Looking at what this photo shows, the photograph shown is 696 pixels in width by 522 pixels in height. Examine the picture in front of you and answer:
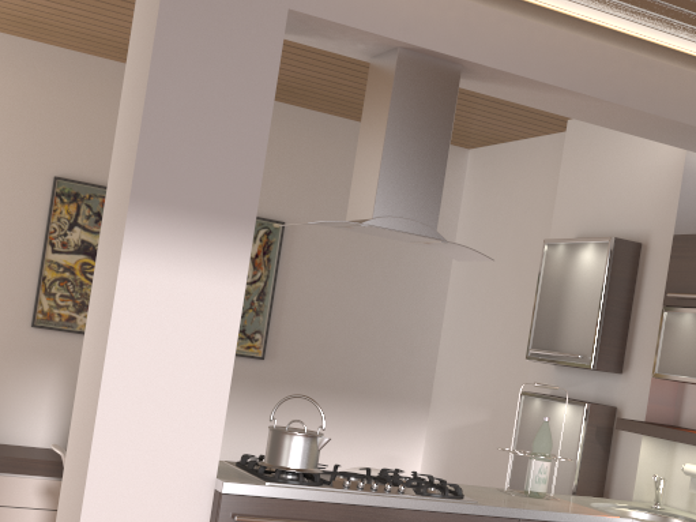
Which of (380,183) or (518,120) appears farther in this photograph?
(518,120)

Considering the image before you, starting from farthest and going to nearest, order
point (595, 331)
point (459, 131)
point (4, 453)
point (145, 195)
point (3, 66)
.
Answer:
point (459, 131)
point (3, 66)
point (4, 453)
point (595, 331)
point (145, 195)

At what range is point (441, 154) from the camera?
429 centimetres

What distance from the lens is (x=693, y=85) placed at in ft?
15.1

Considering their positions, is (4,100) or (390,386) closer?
(4,100)

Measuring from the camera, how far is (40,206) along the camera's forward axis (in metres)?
6.61

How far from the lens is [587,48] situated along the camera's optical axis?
4426mm

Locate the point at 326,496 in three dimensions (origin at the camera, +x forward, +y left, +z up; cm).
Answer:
(396, 7, -77)

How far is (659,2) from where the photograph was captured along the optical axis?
409 cm

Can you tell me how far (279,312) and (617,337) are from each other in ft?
7.77

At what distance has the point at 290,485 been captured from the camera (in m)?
3.95

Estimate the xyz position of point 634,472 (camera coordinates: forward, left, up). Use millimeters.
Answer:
(5120, -1242, -917)

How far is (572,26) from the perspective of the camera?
4438 mm

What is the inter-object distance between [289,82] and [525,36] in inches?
93.1

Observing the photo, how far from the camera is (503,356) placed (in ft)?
21.9

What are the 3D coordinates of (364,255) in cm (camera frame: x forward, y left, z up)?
(728, -10, 3)

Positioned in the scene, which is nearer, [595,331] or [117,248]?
[117,248]

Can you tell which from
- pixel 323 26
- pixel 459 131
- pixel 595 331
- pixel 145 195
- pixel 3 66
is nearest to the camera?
pixel 145 195

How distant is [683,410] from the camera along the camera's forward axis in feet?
16.8

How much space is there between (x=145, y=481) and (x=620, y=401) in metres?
2.38

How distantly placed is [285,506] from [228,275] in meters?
0.76

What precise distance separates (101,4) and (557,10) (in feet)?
7.16

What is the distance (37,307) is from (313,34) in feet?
9.62
